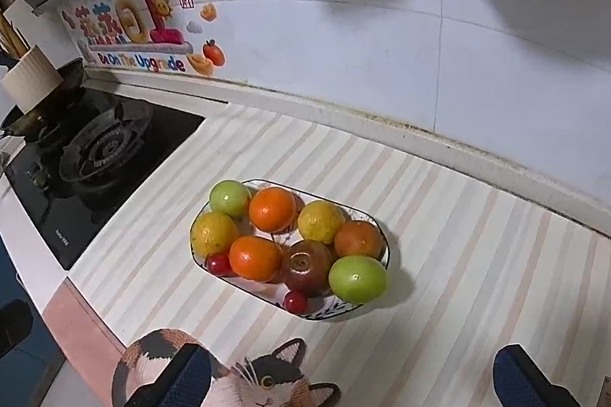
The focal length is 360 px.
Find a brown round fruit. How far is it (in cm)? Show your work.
Pixel: (358, 238)
Endpoints: (334, 237), (383, 240)
Size in pixels = √((383 - 334)² + (240 - 237)²) = 49 px
True size ≈ 5.5 cm
Depth = focal length · true size / size in pixels = 360 · 5.5 / 49 = 40.4 cm
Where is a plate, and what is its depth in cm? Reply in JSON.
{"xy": [328, 307], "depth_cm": 41.1}
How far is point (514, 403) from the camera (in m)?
0.096
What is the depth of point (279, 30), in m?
0.481
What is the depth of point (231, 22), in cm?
50.5
